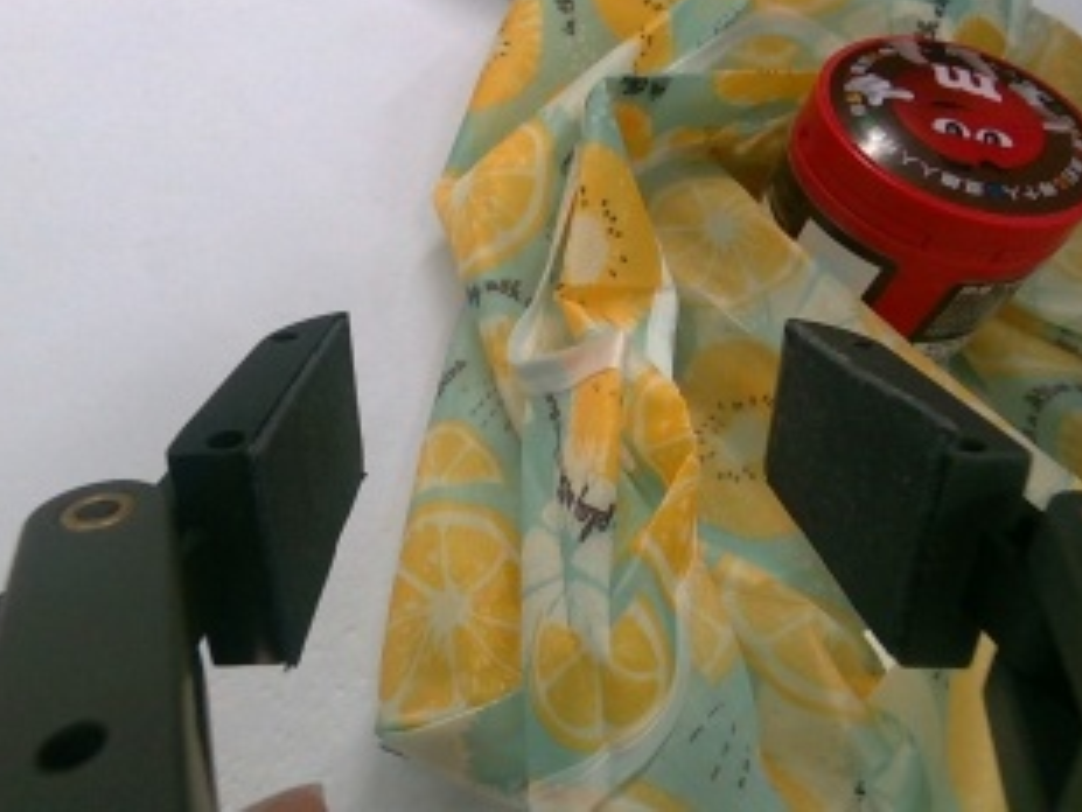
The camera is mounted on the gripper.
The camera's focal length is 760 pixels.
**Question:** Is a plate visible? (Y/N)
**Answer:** N.

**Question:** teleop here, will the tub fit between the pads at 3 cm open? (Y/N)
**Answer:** N.

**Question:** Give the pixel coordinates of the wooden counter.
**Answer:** Not in the image.

